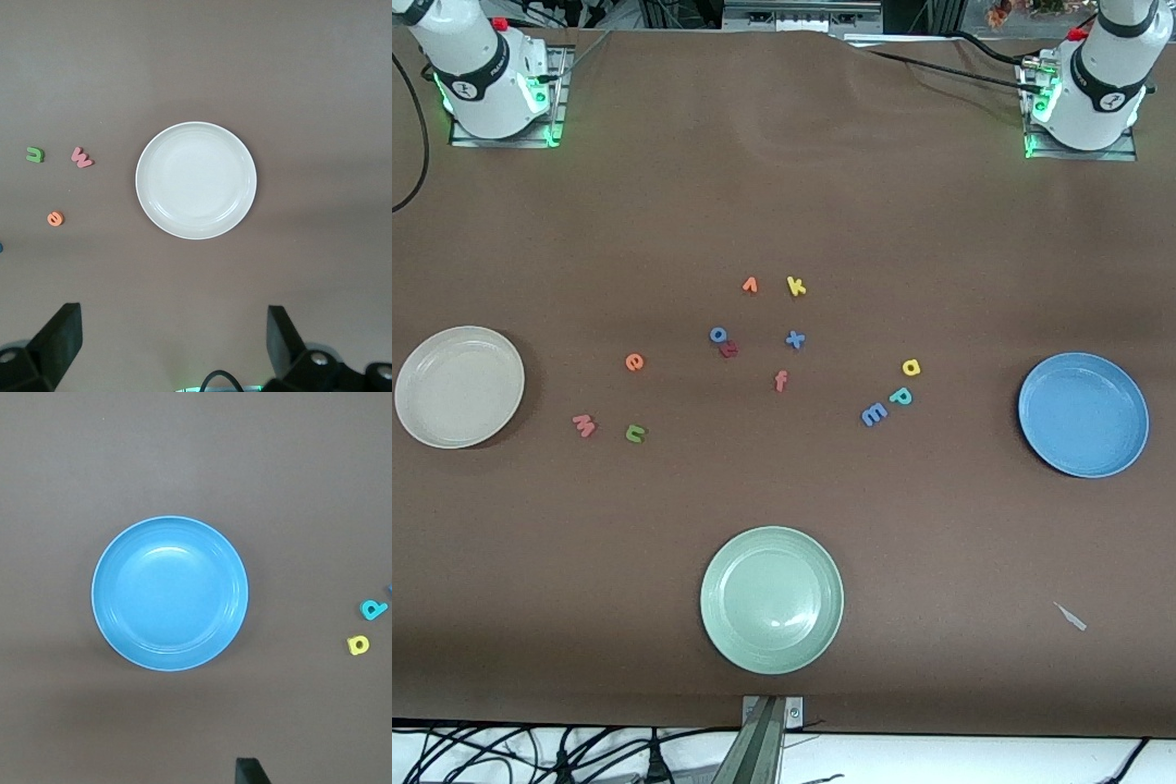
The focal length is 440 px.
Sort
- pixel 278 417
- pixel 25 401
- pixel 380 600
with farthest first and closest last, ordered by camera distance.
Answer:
pixel 380 600 > pixel 278 417 > pixel 25 401

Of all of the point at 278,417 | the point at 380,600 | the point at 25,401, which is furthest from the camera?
the point at 380,600

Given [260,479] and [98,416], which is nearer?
[98,416]

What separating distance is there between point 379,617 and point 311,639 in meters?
0.096

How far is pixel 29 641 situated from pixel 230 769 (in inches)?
12.89

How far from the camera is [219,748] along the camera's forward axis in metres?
0.608

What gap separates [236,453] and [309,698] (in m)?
0.341

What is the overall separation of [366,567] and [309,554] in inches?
3.14

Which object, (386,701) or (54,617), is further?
(386,701)

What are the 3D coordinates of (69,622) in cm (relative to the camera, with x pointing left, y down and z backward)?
(16.6, 4.6, -56.2)

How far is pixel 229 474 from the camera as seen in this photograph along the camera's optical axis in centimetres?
57.4

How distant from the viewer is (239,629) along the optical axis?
601 mm

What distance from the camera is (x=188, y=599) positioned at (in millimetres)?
575

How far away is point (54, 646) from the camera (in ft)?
1.845

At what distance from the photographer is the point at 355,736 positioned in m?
0.635

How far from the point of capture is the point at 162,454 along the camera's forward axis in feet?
1.835

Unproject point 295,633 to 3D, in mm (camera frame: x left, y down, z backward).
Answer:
(-130, 62, -609)

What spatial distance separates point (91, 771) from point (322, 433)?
541 millimetres

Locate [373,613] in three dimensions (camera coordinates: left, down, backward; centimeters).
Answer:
(-23.2, 3.4, -61.5)

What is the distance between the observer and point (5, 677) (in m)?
0.556

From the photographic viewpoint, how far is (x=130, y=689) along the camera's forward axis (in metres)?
0.583

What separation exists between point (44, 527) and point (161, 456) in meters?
0.174
